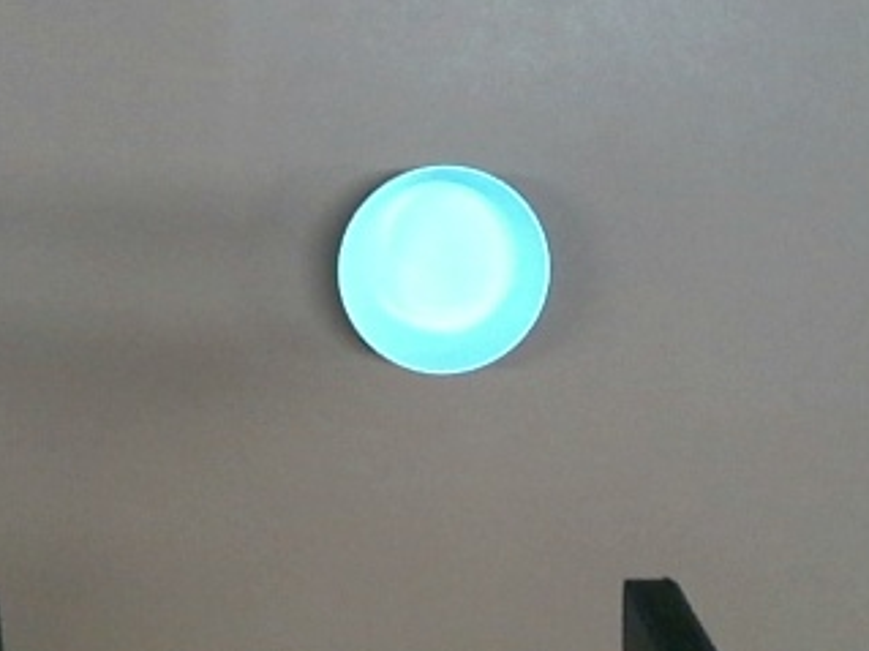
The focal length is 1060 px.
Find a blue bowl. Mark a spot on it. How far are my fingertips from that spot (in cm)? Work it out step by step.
Where the fingertips would meet: pixel (313, 600), depth ≈ 16.4 cm
Blue bowl: pixel (445, 260), depth ≈ 62.4 cm
Forward = object depth - fingertip depth = 62.4 - 16.4 = 46.0 cm
Right of the fingertips ≈ 4.8 cm
Down from the fingertips ≈ -3.4 cm
Total distance = √(forward² + right² + down²) = √(46.0² + 4.8² + (-3.4)²) = 46.4 cm
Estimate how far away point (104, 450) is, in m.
0.66
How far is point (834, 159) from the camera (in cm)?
63.5
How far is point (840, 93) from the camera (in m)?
0.63
